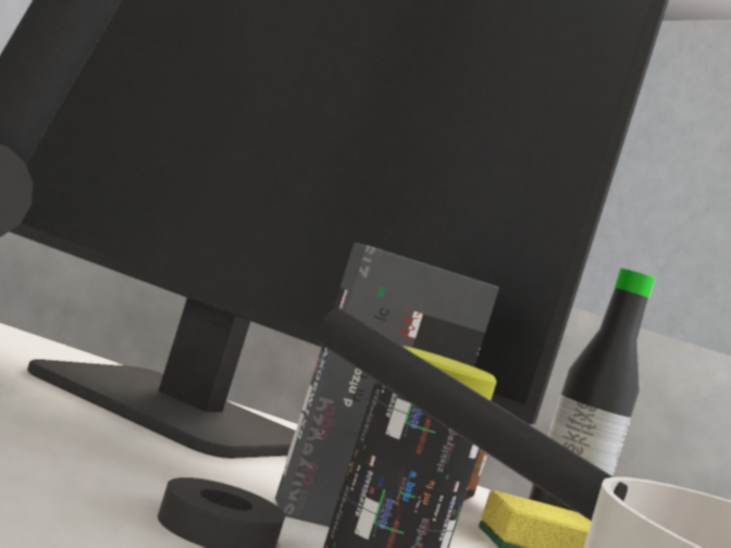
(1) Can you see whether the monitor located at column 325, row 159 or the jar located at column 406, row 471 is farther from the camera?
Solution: The monitor.
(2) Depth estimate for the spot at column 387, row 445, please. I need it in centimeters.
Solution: 55.8 centimeters.
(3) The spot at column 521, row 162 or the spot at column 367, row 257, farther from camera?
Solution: The spot at column 521, row 162.
